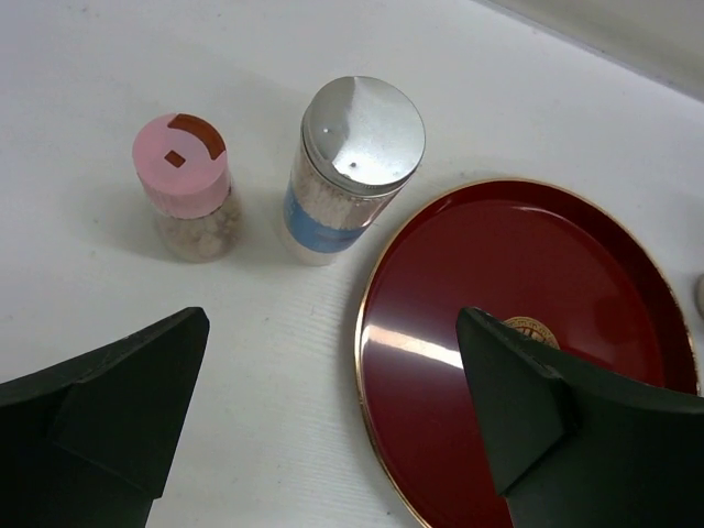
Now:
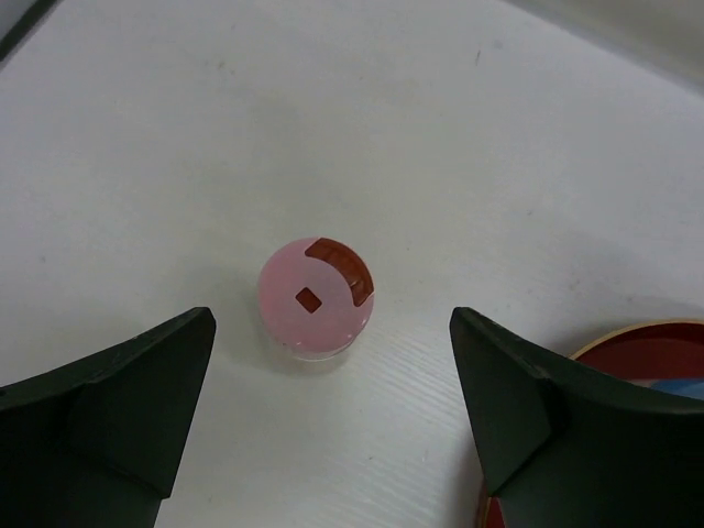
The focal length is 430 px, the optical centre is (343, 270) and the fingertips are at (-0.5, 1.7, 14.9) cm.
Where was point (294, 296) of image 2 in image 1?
[163, 158]
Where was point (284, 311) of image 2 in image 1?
[156, 170]
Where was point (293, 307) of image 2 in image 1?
[163, 165]
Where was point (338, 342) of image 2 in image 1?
[204, 188]
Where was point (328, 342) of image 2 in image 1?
[196, 188]
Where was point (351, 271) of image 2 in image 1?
[206, 135]
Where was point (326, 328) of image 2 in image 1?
[192, 178]
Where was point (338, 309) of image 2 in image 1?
[199, 163]
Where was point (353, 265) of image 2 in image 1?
[207, 131]
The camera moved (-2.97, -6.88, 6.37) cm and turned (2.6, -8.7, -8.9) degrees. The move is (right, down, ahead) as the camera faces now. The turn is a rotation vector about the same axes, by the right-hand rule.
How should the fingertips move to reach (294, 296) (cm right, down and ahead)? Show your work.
In image 1: (163, 158)
Lens distortion: small
Without the rotation = (163, 158) rotated by (-2.6, 8.7, 8.9) degrees = (254, 163)
Disparity in y = 163 − 296 = -133 px
Pixels from centre = 163 − 270 = -107 px
Depth = (focal length × move down − pixels from centre × move ahead) / disparity = (430 × (-6.88) − (-107) × 6.37) / (-133) = (-2958.4 − (-681.59)) / (-133) = -2276.81 / (-133) = 17.1 cm
Right of the camera = (x − centre x) × depth / focal length = (294 − 343) × 17.1 / 430 = -1.9 cm
Down from the camera = (y − centre y) × depth / focal length = (296 − 270) × 17.1 / 430 = 1.0 cm
Offset = (right, down, depth) − fingertips = (-1.9, 1.0, 17.1) − (-0.5, 1.7, 14.9) = (-1.4, -0.7, 2.2) cm
Between the fingers? no
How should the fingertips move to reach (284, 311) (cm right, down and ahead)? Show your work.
In image 1: (156, 170)
Lens distortion: small
Without the rotation = (156, 170) rotated by (-2.6, 8.7, 8.9) degrees = (245, 174)
Disparity in y = 174 − 311 = -137 px
Pixels from centre = 174 − 270 = -96 px
Depth = (focal length × move down − pixels from centre × move ahead) / disparity = (430 × (-6.88) − (-96) × 6.37) / (-137) = (-2958.4 − (-611.52)) / (-137) = -2346.88 / (-137) = 17.1 cm
Right of the camera = (x − centre x) × depth / focal length = (284 − 343) × 17.1 / 430 = -2.3 cm
Down from the camera = (y − centre y) × depth / focal length = (311 − 270) × 17.1 / 430 = 1.6 cm
Offset = (right, down, depth) − fingertips = (-2.3, 1.6, 17.1) − (-0.5, 1.7, 14.9) = (-1.8, -0.1, 2.2) cm
Between the fingers? maybe
